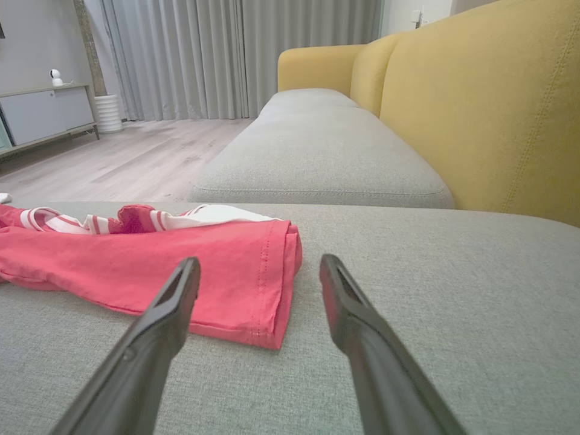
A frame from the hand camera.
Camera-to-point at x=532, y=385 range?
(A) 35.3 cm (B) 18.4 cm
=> B
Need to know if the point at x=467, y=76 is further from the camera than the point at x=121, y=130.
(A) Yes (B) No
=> B
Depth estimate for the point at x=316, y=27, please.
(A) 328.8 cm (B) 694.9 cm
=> A
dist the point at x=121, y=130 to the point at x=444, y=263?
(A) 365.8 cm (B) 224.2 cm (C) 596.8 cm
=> A
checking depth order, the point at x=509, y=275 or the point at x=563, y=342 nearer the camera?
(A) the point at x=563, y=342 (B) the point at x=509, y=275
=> A
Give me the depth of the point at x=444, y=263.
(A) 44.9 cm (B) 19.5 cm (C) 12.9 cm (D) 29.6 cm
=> D
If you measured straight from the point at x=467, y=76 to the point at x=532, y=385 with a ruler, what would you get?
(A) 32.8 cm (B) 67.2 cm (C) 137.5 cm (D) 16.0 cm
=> B
